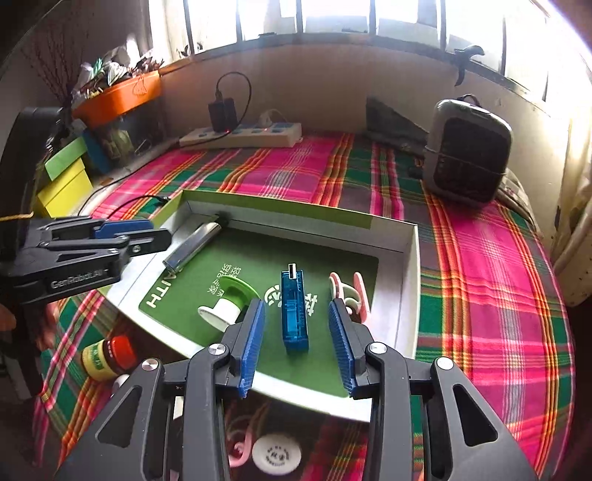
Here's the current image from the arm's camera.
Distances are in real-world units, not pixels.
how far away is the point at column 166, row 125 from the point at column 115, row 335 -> 60cm
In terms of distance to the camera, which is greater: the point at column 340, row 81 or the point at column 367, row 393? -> The point at column 340, row 81
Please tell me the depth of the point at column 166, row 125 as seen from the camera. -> 50cm
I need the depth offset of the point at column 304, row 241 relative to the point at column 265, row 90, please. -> -18cm
